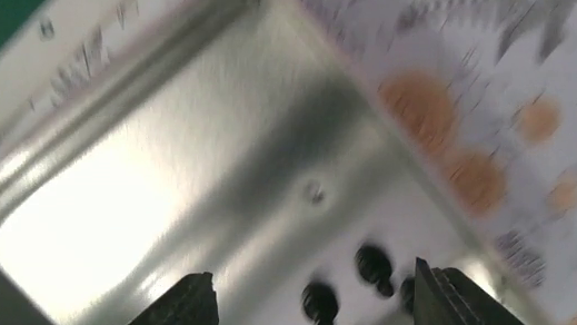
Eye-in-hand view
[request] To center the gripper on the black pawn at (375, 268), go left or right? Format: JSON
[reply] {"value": "right"}
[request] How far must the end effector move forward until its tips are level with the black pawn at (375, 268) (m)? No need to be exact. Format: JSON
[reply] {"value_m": 0.08}
